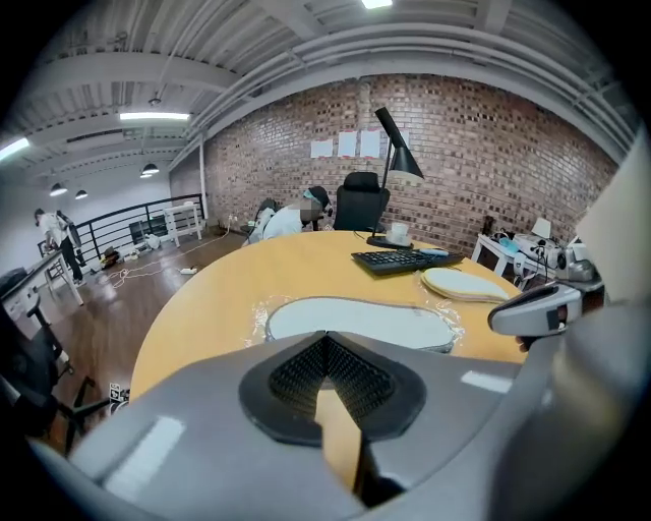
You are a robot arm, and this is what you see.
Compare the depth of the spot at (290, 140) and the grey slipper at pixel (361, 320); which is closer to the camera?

the grey slipper at pixel (361, 320)

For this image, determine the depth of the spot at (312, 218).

1.27m

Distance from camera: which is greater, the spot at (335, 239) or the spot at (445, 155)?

the spot at (445, 155)

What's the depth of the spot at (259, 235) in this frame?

1.23m

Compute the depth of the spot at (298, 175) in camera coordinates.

1.96m

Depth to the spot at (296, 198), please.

2.10m

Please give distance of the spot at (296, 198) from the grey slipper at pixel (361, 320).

2.18m

